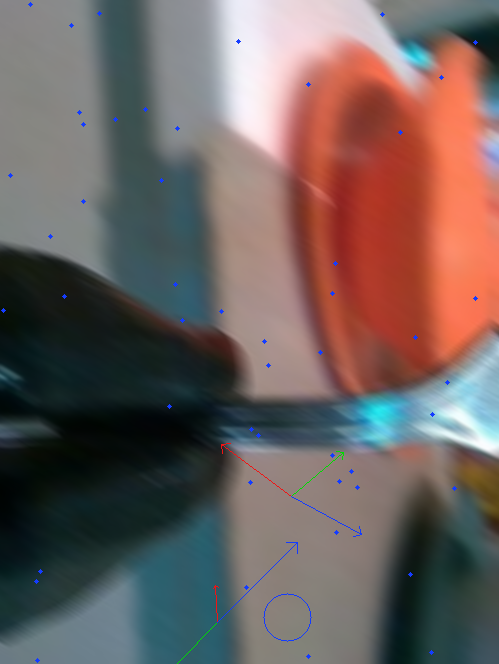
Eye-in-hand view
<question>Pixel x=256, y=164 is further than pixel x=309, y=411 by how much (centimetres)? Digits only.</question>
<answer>14.8</answer>
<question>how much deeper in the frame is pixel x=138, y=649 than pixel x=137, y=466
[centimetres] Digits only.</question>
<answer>18.8</answer>
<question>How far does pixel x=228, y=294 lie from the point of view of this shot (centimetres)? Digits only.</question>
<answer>21.7</answer>
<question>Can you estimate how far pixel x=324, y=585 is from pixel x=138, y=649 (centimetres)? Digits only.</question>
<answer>8.6</answer>
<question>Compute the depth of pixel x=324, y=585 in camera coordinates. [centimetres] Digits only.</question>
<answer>26.0</answer>
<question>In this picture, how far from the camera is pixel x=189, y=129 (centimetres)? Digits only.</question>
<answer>23.2</answer>
